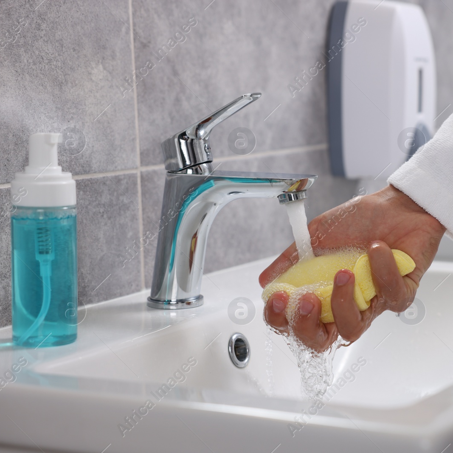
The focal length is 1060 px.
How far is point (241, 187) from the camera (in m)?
0.834
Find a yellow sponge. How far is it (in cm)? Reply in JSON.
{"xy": [325, 278], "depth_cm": 77.4}
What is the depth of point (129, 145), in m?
0.920
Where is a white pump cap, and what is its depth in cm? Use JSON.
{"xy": [43, 176], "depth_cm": 74.7}
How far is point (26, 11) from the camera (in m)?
0.807
